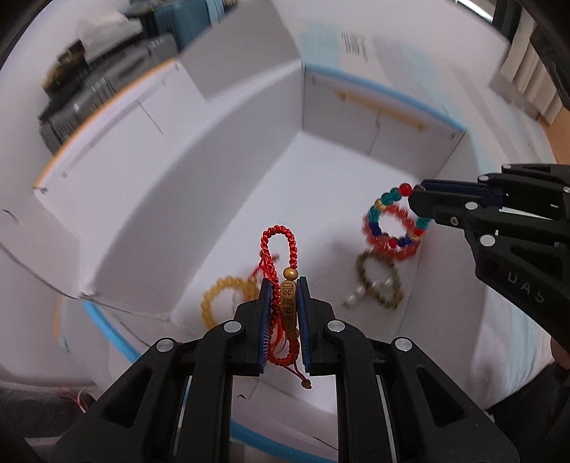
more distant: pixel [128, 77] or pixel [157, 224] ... pixel [128, 77]
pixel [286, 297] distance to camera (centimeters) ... 10.8
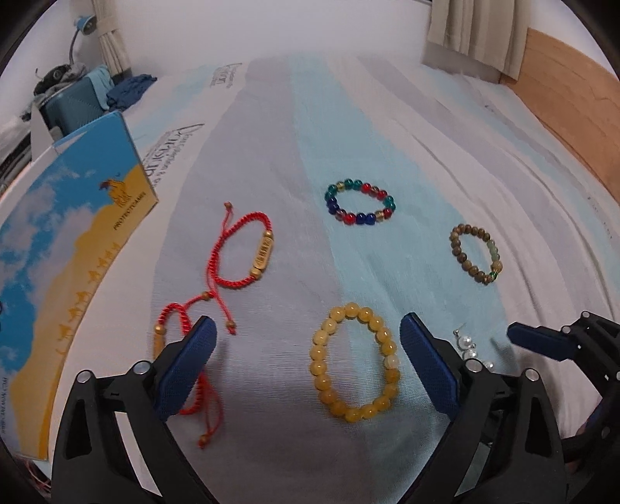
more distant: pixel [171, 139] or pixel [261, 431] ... pixel [171, 139]
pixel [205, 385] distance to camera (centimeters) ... 12.1
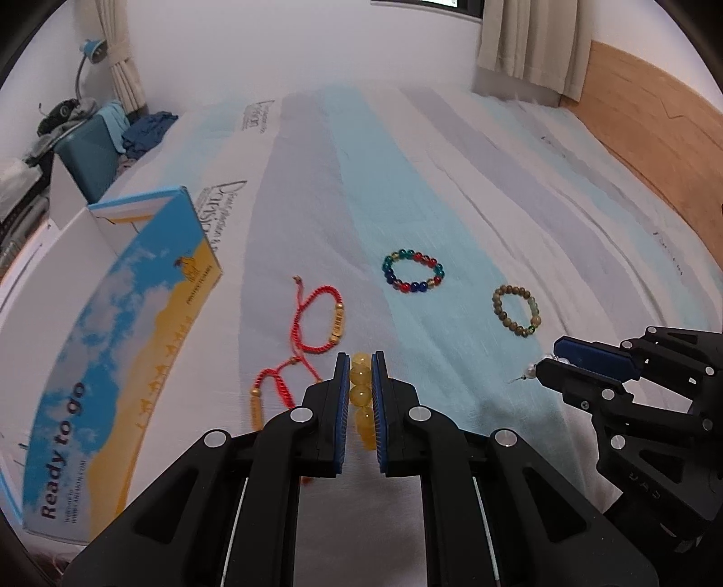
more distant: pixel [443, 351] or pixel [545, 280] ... pixel [545, 280]
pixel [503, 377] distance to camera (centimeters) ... 22.3
